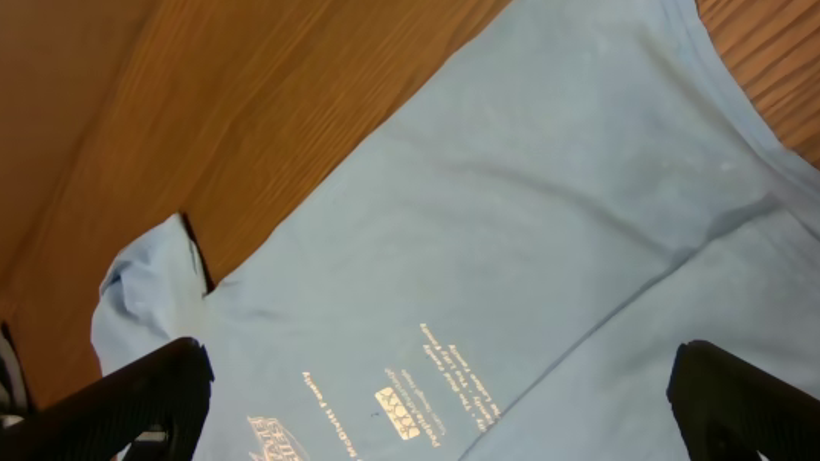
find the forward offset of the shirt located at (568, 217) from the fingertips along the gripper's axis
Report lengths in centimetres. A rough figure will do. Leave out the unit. 19
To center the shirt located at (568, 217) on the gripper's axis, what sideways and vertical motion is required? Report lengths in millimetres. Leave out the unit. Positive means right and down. [77, 72]
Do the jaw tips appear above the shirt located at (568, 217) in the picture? no
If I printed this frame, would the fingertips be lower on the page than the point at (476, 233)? yes
